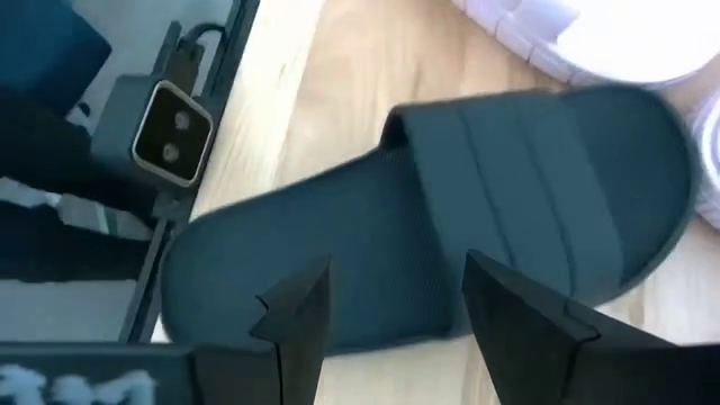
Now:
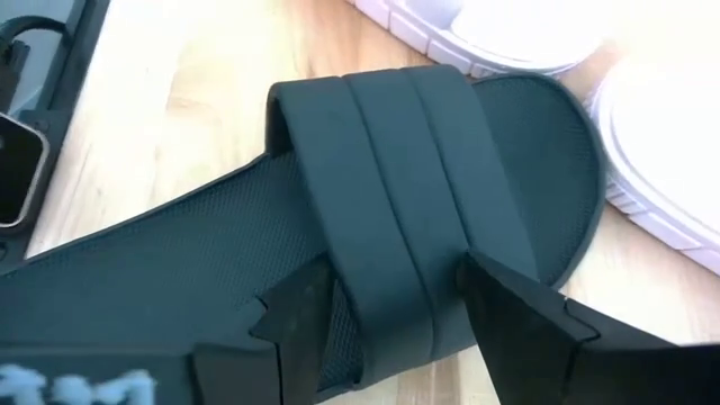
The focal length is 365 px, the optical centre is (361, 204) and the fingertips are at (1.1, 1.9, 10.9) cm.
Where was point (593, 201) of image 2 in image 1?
[680, 212]
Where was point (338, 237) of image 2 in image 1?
[444, 227]
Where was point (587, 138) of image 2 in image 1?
[682, 151]
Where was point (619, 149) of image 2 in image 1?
[717, 165]
